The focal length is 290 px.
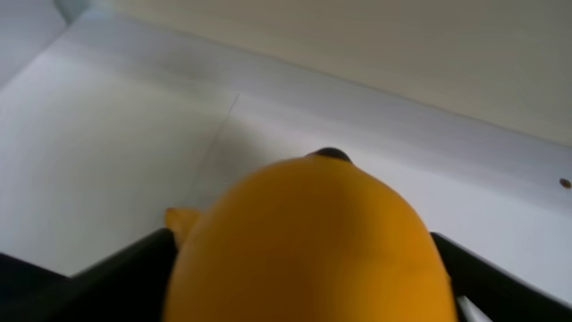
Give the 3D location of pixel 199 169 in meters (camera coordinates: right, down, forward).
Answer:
(-0.051, 0.005, 0.187)

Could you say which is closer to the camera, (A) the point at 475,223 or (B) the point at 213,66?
(A) the point at 475,223

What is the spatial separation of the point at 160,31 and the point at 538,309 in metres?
0.281

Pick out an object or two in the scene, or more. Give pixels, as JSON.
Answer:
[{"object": "orange plush toy", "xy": [307, 241]}]

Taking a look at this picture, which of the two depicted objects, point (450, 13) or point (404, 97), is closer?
point (450, 13)

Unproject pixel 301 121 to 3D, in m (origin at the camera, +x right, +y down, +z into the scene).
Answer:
(0.016, -0.030, 0.211)

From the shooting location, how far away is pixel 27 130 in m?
0.192

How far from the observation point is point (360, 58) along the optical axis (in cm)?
21.3

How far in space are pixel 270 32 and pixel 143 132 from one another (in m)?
0.118

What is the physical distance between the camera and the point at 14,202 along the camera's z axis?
16.8 centimetres

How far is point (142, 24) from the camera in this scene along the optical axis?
9.78 inches

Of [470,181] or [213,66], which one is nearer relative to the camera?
[470,181]

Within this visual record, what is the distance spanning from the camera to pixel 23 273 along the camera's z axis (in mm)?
152

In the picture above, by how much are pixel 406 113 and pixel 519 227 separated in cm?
10.5

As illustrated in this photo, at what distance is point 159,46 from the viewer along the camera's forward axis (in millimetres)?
238

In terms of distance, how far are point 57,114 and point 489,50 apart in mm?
289

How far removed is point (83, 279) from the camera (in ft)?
0.231

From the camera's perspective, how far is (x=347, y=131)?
210 millimetres
